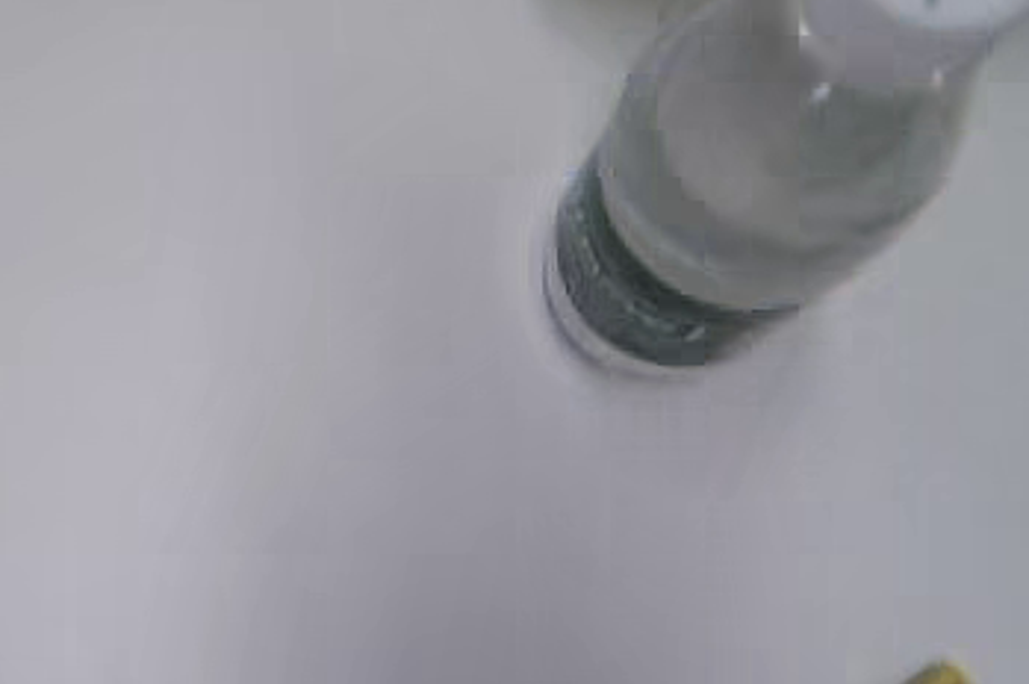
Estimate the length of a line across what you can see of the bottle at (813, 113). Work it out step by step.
True span ≈ 5.3 cm
Edges: (702, 1), (912, 212)
Apparent span = √((912 − 702)² + (212 − 1)²) = 298 px
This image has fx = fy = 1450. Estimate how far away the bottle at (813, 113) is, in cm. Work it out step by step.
Distance = focal length × true span ÷ apparent span = 1450 × 5.3 ÷ 298 = 25.8 cm
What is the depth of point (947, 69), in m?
0.208
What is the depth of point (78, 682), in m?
0.346
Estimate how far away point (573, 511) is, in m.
0.355
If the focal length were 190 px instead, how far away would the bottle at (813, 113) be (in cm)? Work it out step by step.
Distance = focal length × true span ÷ apparent span = 190 × 5.3 ÷ 298 = 3.4 cm
